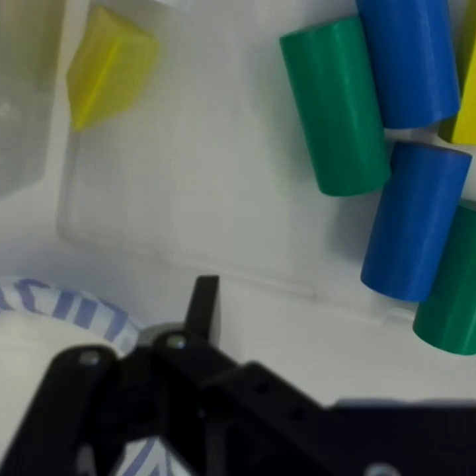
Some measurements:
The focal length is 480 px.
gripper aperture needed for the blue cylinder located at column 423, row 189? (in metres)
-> 0.029m.
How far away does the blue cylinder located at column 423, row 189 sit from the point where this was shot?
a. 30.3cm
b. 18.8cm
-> b
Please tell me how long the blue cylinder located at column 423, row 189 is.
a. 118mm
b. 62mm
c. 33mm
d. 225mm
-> b
